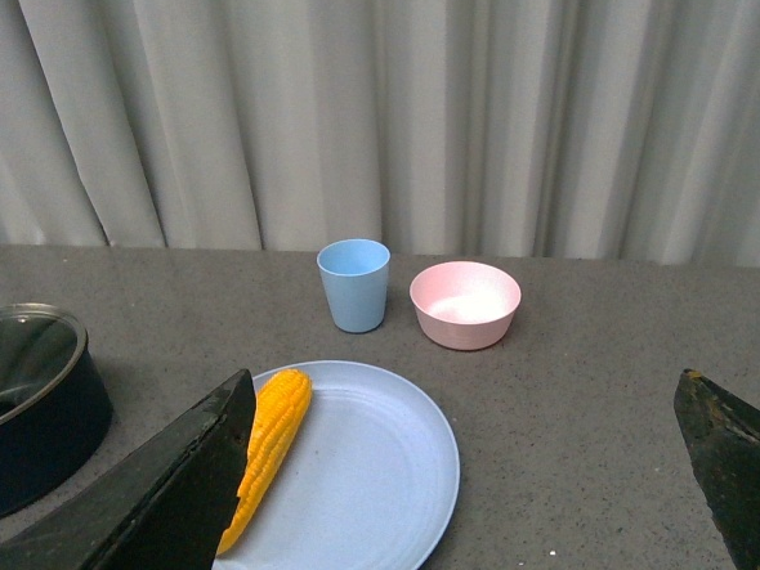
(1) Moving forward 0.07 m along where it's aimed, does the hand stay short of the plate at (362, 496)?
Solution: Yep.
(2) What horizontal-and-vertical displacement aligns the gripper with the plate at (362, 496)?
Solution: 0.047 m left; 0.276 m down.
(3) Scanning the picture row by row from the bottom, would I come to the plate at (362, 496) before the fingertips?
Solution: Yep.
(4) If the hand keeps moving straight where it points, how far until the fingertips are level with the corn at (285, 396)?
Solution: 0.239 m.
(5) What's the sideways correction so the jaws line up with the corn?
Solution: 0.115 m left.
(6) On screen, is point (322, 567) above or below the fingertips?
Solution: Below.
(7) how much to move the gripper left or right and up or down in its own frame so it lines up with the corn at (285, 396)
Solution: 0.115 m left; 0.237 m down.
